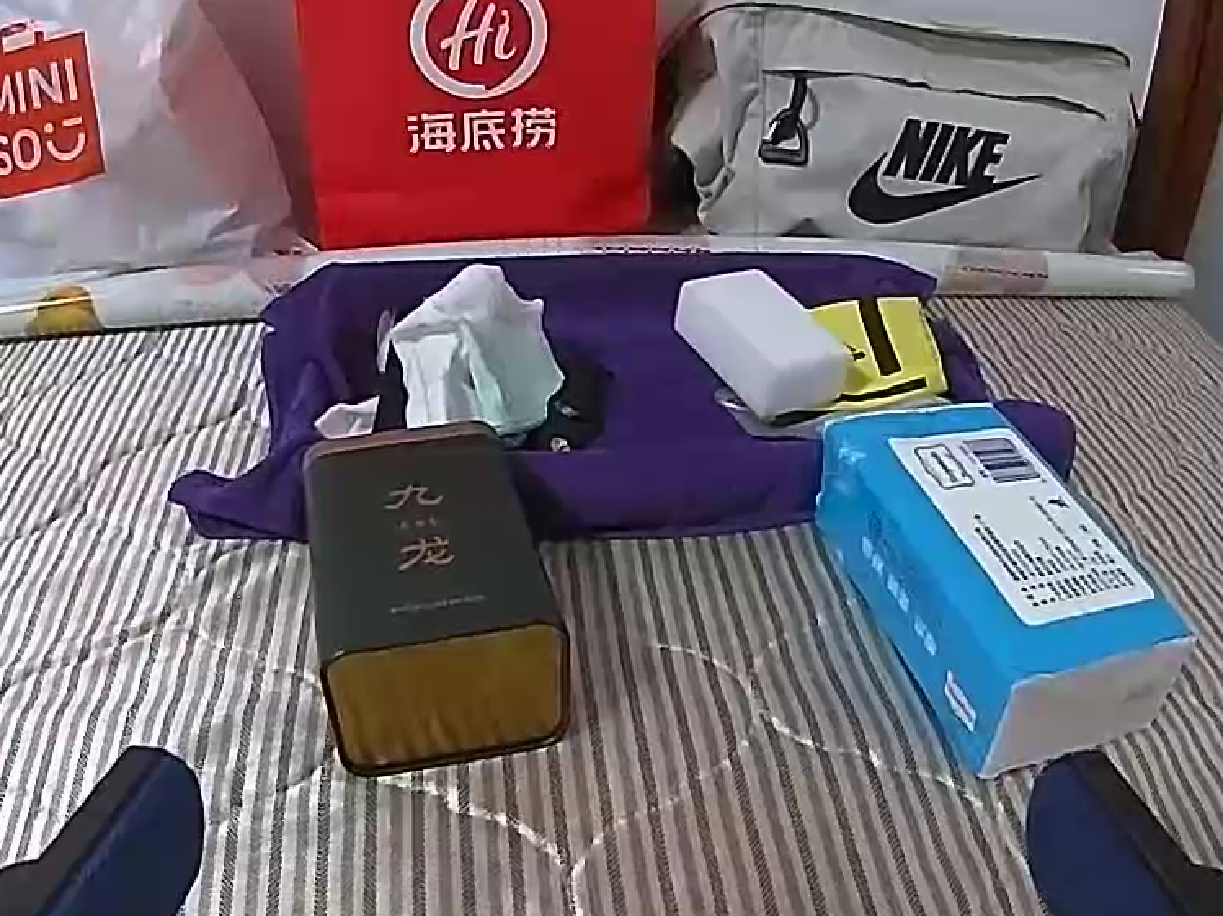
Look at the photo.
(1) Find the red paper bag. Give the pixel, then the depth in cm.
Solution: [479, 43], 57.6 cm
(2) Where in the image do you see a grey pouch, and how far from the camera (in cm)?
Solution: [911, 141], 62.2 cm
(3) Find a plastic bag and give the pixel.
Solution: [79, 59]
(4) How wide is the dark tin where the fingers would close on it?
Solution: 7.7 cm
